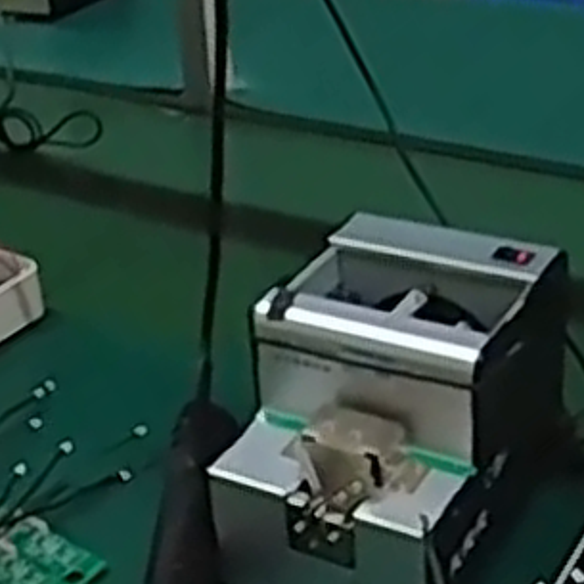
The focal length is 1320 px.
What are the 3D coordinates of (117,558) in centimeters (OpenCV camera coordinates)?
(-9.7, 14.9, 72.7)

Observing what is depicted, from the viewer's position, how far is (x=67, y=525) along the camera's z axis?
2.462 ft

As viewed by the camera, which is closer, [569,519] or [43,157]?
[569,519]

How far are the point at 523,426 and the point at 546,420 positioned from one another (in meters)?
0.024

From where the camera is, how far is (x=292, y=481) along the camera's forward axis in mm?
656

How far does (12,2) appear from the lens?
5.446 ft

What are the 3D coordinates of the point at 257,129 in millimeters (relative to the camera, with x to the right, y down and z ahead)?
(-35, -164, 1341)

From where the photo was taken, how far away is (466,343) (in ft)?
2.081

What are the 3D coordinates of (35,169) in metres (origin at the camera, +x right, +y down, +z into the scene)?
(-0.258, -0.123, 1.315)

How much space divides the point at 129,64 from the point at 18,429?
2.843 ft

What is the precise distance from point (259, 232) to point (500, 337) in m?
0.516

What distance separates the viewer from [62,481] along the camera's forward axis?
30.35 inches

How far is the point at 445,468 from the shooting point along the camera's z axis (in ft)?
2.144

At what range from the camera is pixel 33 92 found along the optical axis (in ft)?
4.860

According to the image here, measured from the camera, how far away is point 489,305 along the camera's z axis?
27.50 inches

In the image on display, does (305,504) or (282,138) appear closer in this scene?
(305,504)

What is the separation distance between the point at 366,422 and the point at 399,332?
2.05 inches

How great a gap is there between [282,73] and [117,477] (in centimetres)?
69.6

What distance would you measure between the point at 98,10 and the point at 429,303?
3.845 ft

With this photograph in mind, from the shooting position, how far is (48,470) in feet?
2.532
